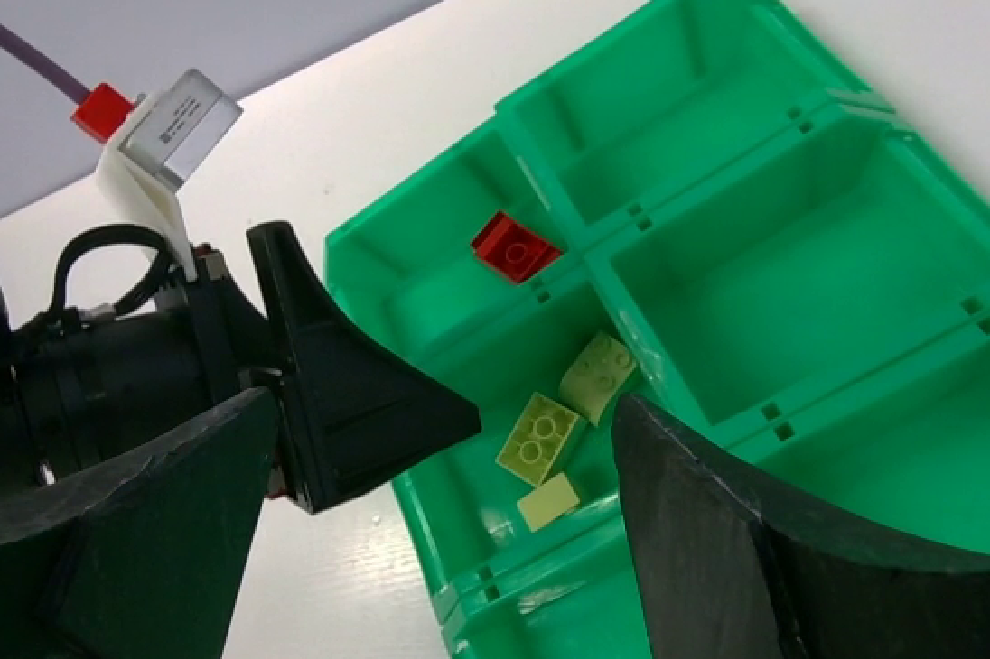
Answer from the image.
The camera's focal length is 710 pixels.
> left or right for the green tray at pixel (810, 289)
Should be right.
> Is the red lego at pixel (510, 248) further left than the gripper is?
Nope
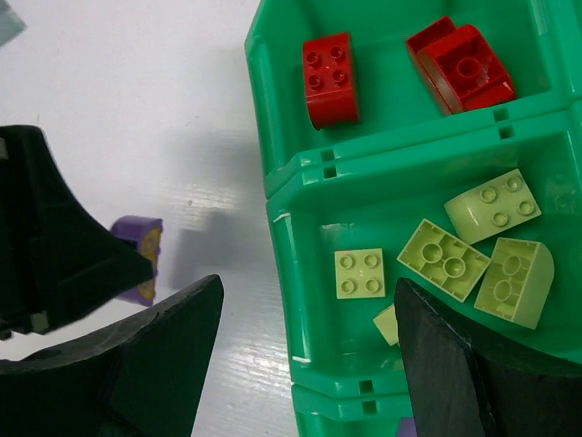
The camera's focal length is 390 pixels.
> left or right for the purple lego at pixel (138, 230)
Should be left.
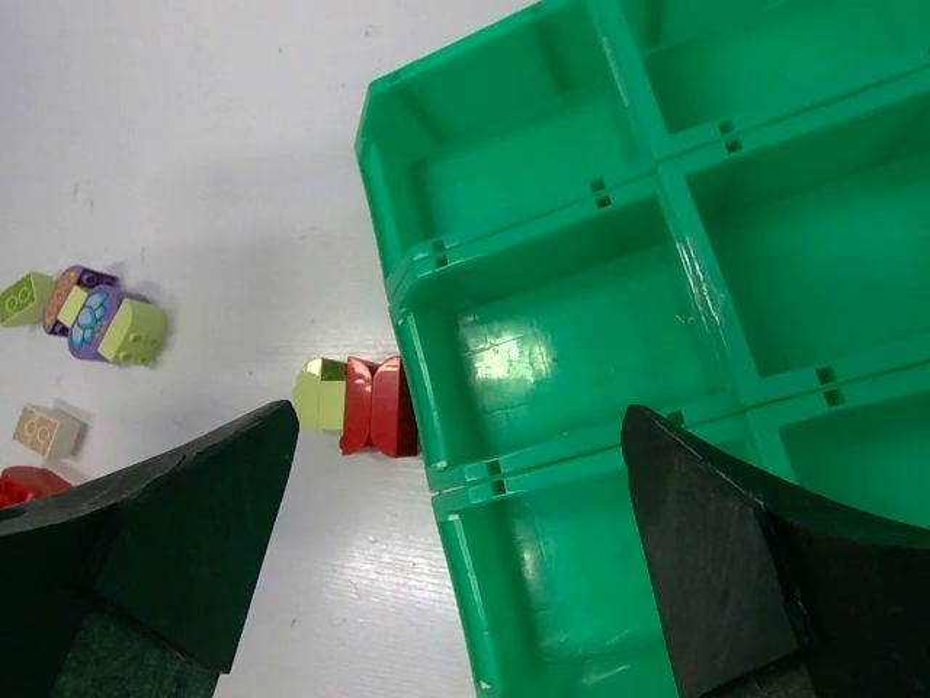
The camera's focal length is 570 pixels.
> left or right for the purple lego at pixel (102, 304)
Should be left.
